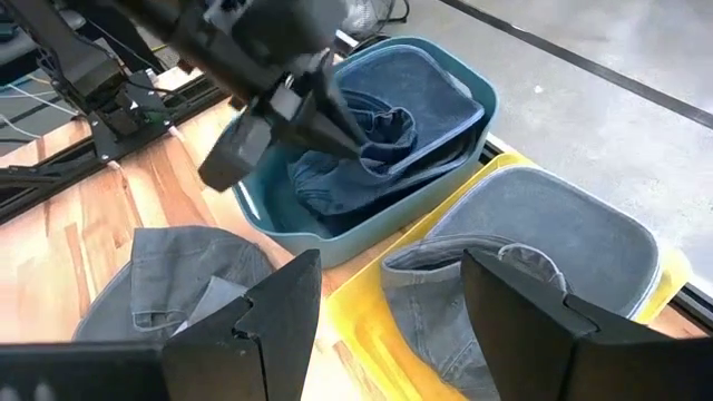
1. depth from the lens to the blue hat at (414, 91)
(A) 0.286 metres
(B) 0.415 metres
(B)
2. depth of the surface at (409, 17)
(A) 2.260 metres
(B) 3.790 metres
(A)
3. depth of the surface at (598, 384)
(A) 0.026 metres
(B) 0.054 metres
(B)
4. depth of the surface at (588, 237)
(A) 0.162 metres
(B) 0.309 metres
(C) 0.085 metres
(B)
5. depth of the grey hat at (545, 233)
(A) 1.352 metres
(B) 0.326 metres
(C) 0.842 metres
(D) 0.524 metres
(B)
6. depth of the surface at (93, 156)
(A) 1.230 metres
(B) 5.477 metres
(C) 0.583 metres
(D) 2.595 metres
(C)
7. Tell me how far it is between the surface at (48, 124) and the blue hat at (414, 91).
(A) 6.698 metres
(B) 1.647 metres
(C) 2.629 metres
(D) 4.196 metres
(C)
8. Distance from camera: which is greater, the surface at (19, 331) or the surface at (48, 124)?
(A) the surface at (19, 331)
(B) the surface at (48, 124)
(B)
